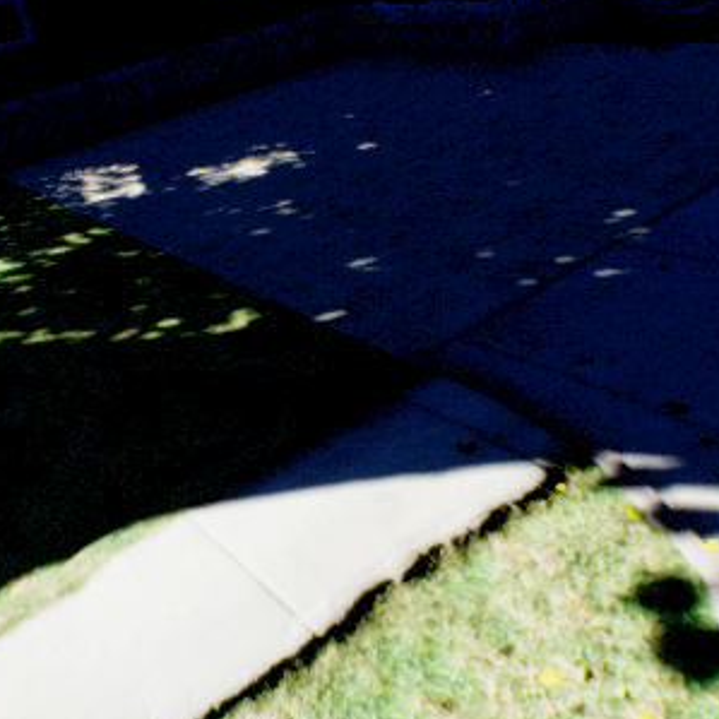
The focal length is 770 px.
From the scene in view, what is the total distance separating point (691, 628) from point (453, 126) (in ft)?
29.3

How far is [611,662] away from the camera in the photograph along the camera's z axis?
12.1ft

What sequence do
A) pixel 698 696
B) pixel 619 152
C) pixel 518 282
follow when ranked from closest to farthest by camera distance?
pixel 698 696 → pixel 518 282 → pixel 619 152

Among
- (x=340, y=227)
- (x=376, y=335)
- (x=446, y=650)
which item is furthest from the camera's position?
(x=340, y=227)

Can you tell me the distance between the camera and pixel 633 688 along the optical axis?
3568mm

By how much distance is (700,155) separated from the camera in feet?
29.9

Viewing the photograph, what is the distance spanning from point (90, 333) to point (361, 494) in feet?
12.1

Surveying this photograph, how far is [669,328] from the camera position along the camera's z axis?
19.8 ft

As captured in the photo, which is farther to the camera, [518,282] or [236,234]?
[236,234]

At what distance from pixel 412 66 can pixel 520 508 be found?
42.2ft

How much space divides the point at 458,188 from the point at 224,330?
12.3 ft

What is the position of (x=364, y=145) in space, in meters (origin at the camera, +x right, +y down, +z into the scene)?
(0.01, -3.16, 11.22)

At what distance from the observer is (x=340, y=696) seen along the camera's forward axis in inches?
142

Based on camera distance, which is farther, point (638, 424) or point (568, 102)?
point (568, 102)

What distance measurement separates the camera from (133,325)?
715 centimetres

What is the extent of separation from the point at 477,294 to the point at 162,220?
15.2 ft

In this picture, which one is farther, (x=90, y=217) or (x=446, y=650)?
(x=90, y=217)

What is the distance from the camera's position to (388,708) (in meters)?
3.54

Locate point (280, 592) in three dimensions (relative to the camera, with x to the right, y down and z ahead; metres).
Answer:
(-0.44, 1.22, 4.13)

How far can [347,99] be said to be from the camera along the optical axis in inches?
544

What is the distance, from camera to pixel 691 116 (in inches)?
407

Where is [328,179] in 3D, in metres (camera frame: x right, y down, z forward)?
(-0.46, -2.42, 10.13)

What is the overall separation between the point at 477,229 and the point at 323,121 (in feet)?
18.5
